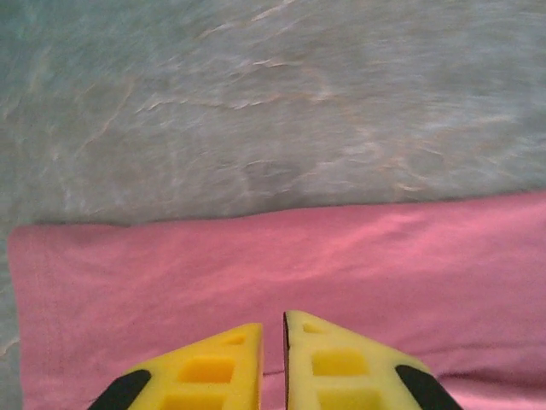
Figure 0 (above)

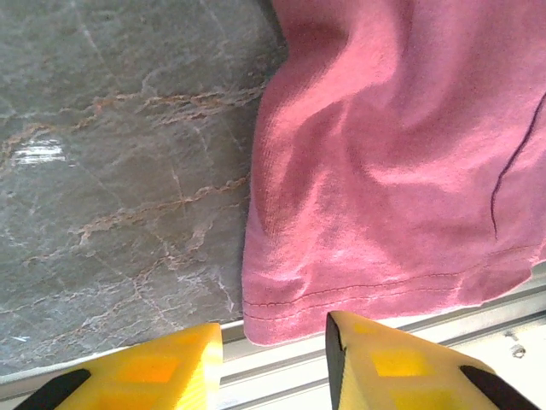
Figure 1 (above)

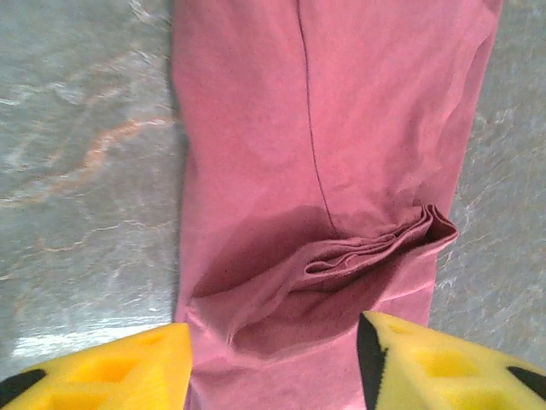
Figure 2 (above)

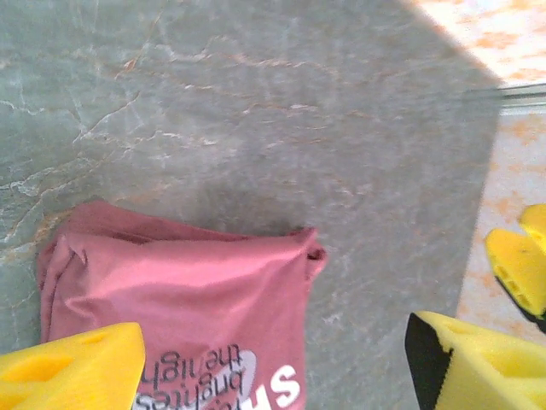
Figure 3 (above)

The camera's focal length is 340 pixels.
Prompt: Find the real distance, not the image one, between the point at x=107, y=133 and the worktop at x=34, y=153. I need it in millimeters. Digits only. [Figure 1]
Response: 17

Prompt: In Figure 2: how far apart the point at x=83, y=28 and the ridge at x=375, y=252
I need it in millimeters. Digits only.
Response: 199

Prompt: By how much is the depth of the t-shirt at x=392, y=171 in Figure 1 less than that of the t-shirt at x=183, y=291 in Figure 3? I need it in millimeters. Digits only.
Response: 132

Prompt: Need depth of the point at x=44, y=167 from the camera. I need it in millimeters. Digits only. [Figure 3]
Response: 200

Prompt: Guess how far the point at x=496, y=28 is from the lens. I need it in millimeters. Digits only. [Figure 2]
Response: 239

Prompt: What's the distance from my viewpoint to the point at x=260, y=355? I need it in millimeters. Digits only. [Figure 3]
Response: 290

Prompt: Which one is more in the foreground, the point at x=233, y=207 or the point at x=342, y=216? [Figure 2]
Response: point at x=233, y=207

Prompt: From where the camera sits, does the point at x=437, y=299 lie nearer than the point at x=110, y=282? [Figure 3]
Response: No.

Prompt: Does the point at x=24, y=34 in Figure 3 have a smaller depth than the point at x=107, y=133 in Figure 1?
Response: No.

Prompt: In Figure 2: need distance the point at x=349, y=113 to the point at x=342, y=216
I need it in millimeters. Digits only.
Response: 63

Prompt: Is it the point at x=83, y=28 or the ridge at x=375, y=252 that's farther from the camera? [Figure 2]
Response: ridge at x=375, y=252

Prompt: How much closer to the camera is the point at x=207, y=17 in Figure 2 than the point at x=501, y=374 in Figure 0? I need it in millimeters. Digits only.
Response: 25

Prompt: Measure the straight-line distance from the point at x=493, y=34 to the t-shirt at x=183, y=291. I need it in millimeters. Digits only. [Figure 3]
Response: 495

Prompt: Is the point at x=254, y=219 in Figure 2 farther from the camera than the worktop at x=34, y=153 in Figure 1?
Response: Yes.

